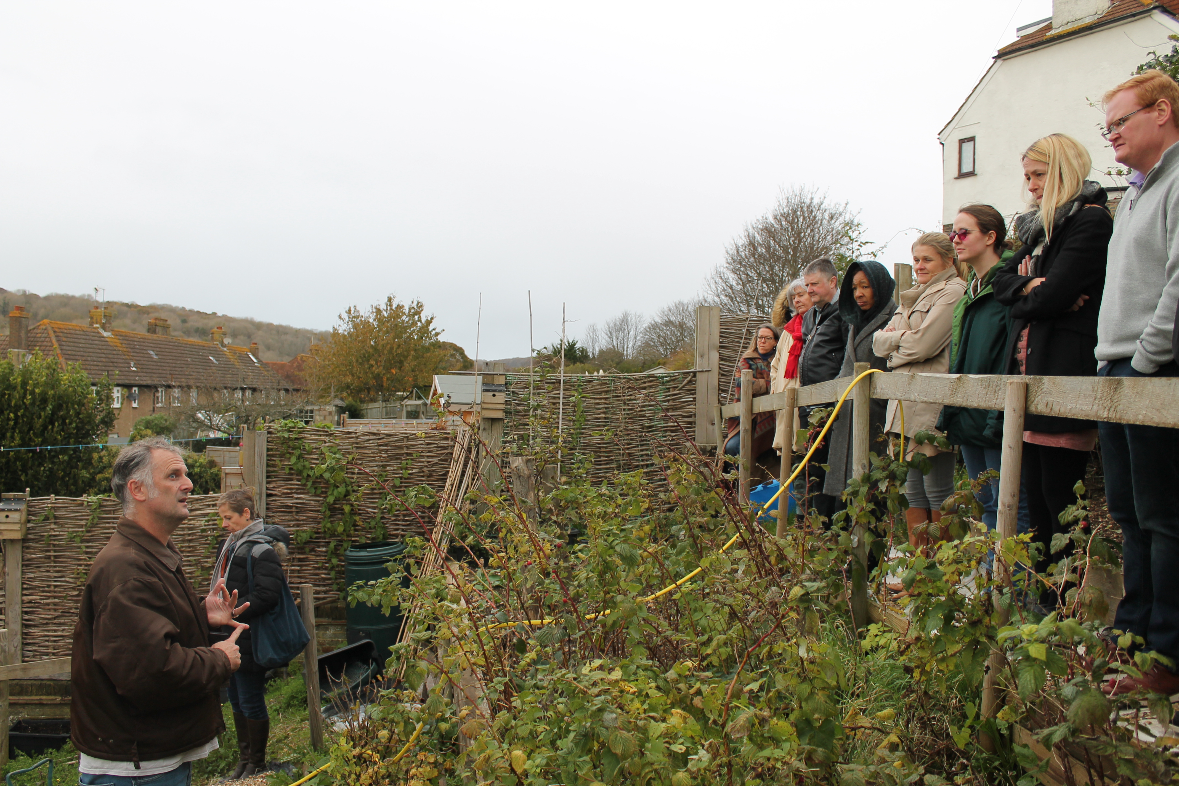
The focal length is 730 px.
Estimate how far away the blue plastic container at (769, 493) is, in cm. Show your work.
Edges: (751, 503), (794, 489)
True span ~ 28.4 cm
Span in the image = sqrt((794 - 751)**2 + (503 - 489)**2) = 45 px
Distance from the camera = focal length * true span / span in the image = 730 * 28.4 / 45 = 460.7 cm
